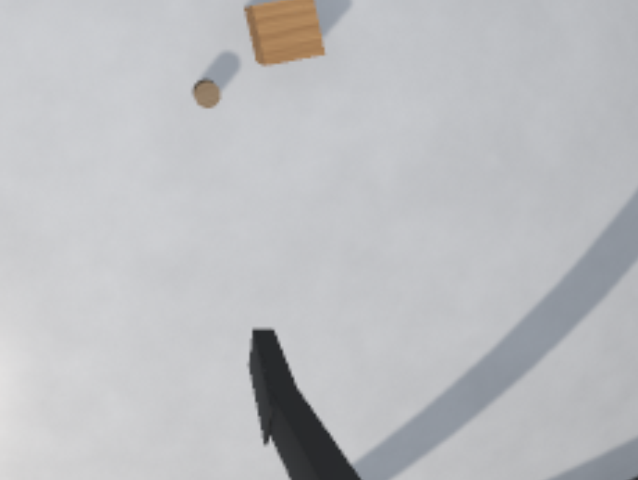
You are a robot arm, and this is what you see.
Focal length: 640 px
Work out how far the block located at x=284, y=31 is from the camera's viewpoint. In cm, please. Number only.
40.9
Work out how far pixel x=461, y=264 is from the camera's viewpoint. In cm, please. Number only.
54.8
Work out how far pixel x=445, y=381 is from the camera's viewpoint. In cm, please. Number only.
58.7
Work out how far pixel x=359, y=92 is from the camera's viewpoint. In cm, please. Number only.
47.7
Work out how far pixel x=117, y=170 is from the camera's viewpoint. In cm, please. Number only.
45.3
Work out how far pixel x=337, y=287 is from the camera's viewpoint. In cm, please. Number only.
52.7
